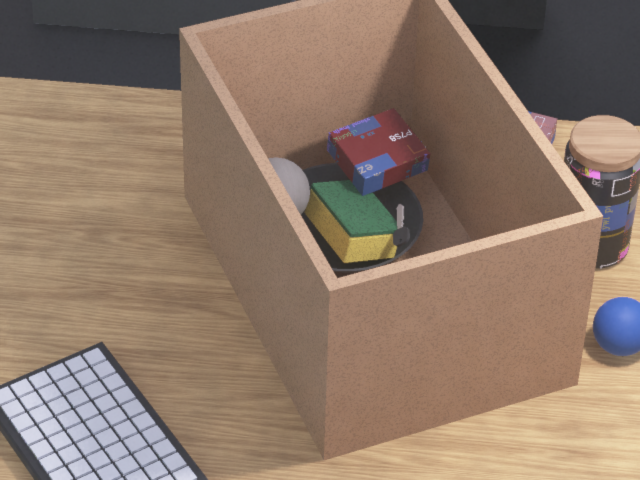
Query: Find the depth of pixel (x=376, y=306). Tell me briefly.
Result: Looks like 1.90 m.
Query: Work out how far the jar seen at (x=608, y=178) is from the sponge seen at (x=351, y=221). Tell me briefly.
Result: 0.25 m or so.
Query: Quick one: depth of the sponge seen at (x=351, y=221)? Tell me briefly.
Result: 2.15 m from the camera.
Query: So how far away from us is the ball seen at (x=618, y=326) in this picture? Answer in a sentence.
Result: Its depth is about 2.08 m.
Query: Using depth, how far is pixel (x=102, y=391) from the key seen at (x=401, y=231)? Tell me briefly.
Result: Looks like 0.33 m.
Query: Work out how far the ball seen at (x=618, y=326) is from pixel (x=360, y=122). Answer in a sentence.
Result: I'd say 0.34 m.
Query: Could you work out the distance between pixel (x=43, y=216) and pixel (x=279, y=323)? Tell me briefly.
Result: 0.33 m or so.
